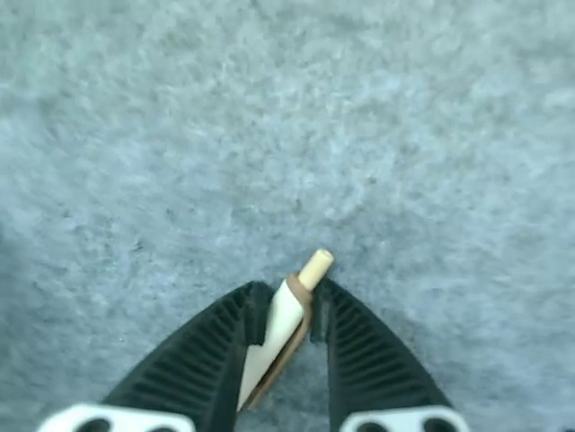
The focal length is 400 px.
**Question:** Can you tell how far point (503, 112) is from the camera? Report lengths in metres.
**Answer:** 0.102 m or so.

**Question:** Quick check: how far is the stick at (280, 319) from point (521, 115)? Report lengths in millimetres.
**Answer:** approx 81 mm

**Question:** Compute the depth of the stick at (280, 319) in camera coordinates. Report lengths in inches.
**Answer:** Somewhere near 4.3 in.

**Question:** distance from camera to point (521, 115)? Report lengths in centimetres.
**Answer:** Maybe 10.2 cm.

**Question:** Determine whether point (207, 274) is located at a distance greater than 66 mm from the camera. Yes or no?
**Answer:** yes

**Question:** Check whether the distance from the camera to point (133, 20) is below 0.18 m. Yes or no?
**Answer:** yes

